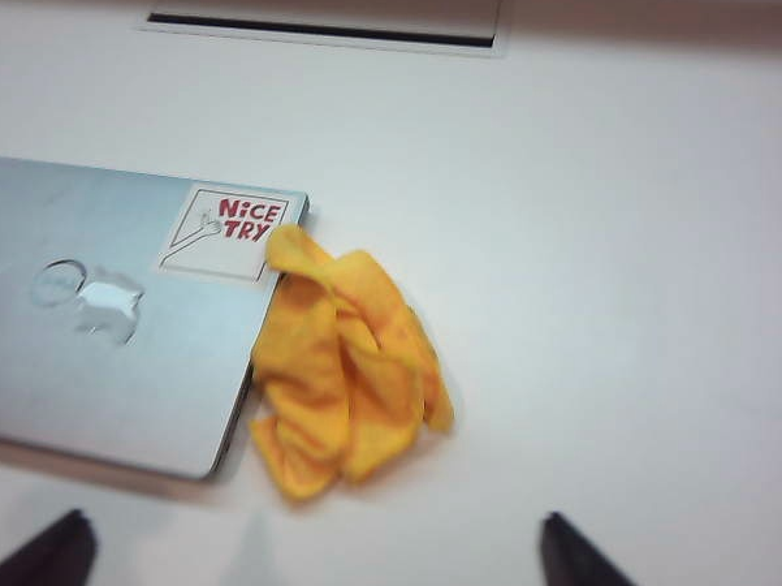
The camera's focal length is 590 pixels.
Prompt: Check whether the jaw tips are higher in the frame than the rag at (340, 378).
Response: No

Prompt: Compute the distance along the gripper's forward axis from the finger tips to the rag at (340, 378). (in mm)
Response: 220mm

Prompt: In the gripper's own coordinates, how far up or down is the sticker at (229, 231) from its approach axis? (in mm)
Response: 107mm down

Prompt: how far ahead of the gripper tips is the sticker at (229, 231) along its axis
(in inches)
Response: 13.7in

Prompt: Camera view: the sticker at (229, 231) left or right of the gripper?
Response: Left

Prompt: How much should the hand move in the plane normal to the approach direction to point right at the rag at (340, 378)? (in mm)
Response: 16mm left / 146mm down

